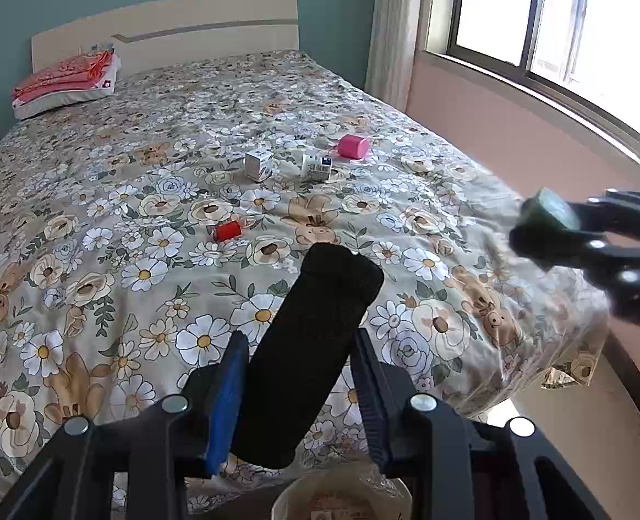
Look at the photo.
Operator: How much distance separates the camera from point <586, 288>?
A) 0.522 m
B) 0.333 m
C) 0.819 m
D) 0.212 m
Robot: A
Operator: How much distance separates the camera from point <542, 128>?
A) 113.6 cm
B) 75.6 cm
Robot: A
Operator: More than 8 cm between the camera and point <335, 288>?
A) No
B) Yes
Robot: B
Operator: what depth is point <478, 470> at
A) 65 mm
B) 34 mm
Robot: A
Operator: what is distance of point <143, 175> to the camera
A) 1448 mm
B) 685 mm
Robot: B
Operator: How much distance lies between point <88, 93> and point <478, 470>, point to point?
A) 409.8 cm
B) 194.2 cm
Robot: B
